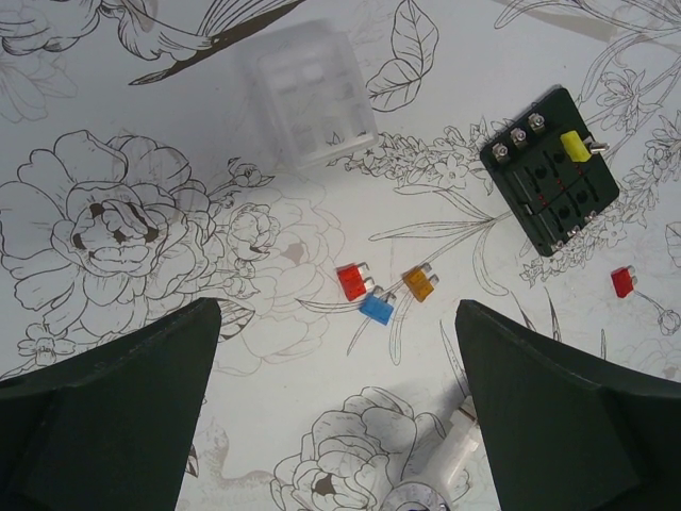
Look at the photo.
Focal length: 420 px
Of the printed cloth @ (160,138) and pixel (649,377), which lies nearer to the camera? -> Going with pixel (649,377).
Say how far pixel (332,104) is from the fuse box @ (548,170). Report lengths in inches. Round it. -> Estimated: 5 in.
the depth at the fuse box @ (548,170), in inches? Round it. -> 10 in or so.
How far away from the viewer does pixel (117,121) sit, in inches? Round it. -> Pixel (117,121) sits about 8 in away.
